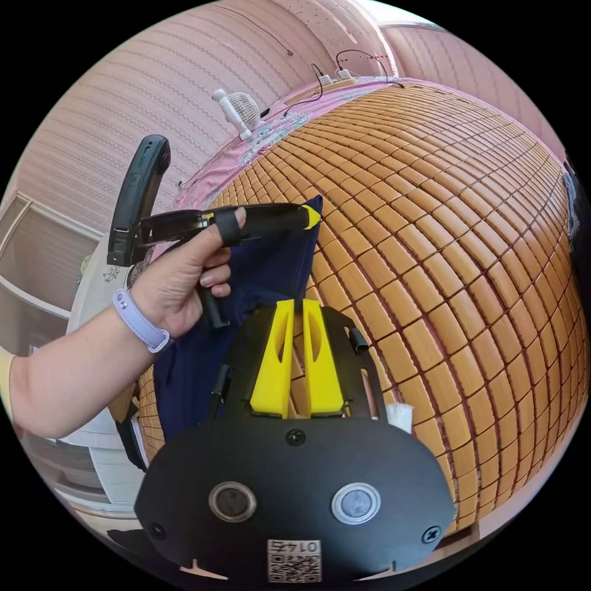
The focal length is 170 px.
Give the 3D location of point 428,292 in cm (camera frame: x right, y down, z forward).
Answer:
(10.6, -0.8, 11.6)

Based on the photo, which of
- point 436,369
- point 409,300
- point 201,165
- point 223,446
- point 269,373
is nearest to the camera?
point 223,446

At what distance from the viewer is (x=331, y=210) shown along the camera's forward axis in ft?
0.62

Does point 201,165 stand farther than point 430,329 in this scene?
Yes

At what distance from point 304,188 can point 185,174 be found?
59.71 inches

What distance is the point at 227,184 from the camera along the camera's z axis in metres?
0.42

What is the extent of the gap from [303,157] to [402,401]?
389 mm

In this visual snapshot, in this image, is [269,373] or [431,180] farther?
[431,180]

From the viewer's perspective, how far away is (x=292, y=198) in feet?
0.78

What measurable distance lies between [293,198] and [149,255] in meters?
1.16

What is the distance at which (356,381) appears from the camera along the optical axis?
65 mm

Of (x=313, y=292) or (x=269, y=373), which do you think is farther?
(x=313, y=292)

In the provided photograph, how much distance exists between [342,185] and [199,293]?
219 mm

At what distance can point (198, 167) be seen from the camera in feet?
3.36

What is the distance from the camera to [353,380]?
66 millimetres

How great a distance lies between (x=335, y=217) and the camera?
0.18m

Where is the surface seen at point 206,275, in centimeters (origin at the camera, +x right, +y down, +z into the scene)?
(-9.0, -2.6, 15.8)

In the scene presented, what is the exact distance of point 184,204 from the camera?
73.7cm

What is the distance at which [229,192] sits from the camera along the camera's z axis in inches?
15.42

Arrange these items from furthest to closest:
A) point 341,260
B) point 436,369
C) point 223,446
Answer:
point 341,260 > point 436,369 > point 223,446

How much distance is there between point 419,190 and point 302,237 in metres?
0.14

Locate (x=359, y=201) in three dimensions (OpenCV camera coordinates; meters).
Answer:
(0.073, -0.115, 0.172)

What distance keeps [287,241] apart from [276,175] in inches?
7.81
